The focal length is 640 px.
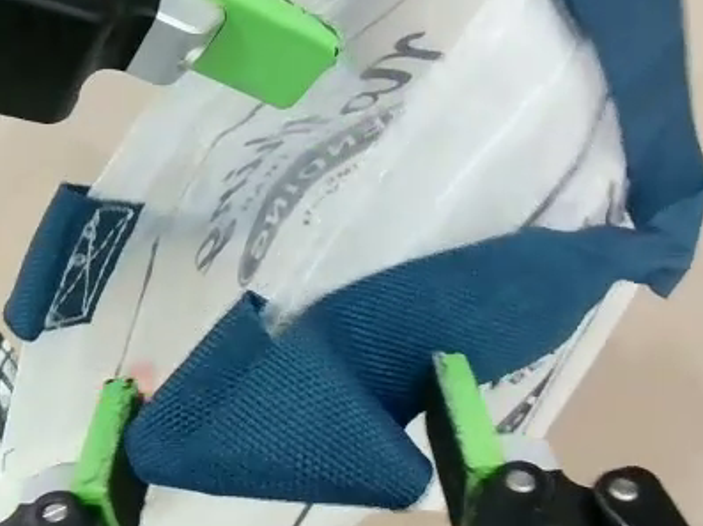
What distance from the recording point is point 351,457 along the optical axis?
0.117 metres

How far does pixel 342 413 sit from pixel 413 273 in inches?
1.42

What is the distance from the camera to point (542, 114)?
0.471 feet

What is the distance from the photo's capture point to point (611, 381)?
0.367 meters

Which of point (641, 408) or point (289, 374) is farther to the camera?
point (641, 408)

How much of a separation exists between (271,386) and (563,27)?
0.102 metres

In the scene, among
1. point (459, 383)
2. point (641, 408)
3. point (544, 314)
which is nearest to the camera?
point (459, 383)

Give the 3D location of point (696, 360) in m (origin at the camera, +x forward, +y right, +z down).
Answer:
(0.350, 0.212, 0.060)

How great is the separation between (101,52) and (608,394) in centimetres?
35.3

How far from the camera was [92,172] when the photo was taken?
1.711 feet

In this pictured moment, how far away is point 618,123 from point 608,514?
10.9 centimetres

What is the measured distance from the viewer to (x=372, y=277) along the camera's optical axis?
0.136 metres

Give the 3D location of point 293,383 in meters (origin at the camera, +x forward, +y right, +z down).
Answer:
(0.117, -0.011, 0.022)

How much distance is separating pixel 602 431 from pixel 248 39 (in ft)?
1.098

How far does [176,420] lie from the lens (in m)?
0.112

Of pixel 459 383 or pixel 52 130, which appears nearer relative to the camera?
pixel 459 383

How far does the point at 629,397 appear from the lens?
361mm

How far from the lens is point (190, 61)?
0.113 meters

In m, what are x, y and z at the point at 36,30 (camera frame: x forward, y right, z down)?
(0.088, -0.049, -0.037)

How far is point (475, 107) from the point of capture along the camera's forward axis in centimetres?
13.2

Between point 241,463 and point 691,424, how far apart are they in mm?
331

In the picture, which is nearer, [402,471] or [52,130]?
[402,471]

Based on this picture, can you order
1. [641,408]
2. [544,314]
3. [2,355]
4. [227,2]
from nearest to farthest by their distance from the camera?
[227,2] < [544,314] < [641,408] < [2,355]
